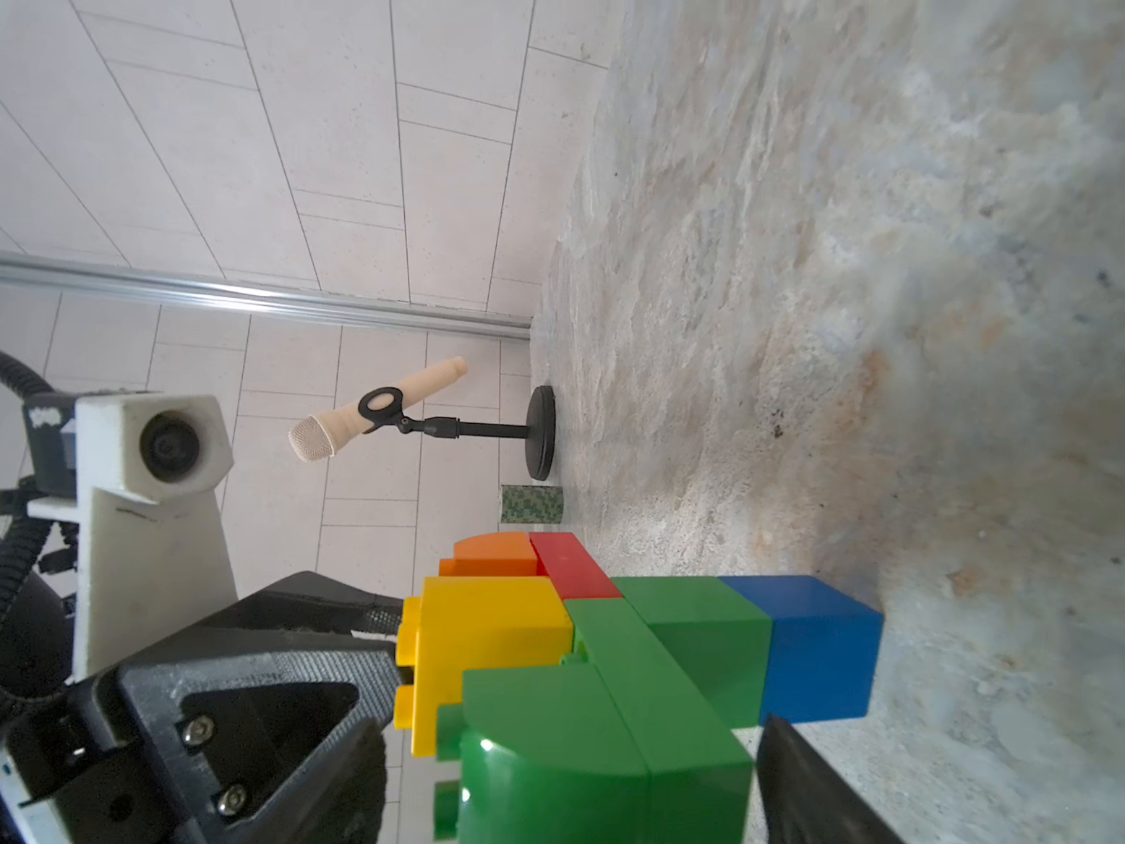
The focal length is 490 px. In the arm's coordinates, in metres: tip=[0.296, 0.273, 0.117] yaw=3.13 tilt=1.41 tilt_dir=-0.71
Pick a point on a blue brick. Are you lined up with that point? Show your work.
Blue brick: pixel (823, 652)
Spot straight below the gripper: (1004, 713)
Offset right in the image ≈ -0.034 m
Offset up in the image ≈ 0.009 m
Image right, in the arm's axes = (cos(yaw), sin(yaw)) = (cos(3.13), sin(3.13)) = (-1.000, 0.012)
Image up, in the arm's axes = (-sin(yaw), cos(yaw)) = (-0.012, -1.000)
Move = offset right × image right + offset up × image up = -0.034 × (-1.000, 0.012) + 0.009 × (-0.012, -1.000) = (0.034, -0.009) m
Goal = tip + move = (0.296, 0.273) + (0.034, -0.009) = (0.330, 0.264) m
Length of the move = √(0.034² + (-0.009)²) = 0.035 m
Lined up (within 0.02 m)? 0.035 ≥ 0.02, so no
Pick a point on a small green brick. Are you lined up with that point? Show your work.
Small green brick: pixel (712, 628)
Spot straight below the gripper: (1004, 713)
Offset right in the image ≈ -0.032 m
Offset up in the image ≈ 0.016 m
Image right, in the arm's axes = (cos(yaw), sin(yaw)) = (cos(3.13), sin(3.13)) = (-1.000, 0.012)
Image up, in the arm's axes = (-sin(yaw), cos(yaw)) = (-0.012, -1.000)
Move = offset right × image right + offset up × image up = -0.032 × (-1.000, 0.012) + 0.016 × (-0.012, -1.000) = (0.032, -0.016) m
Goal = tip + move = (0.296, 0.273) + (0.032, -0.016) = (0.328, 0.257) m
Length of the move = √(0.032² + (-0.016)²) = 0.036 m
Lined up (within 0.02 m)? 0.036 ≥ 0.02, so no
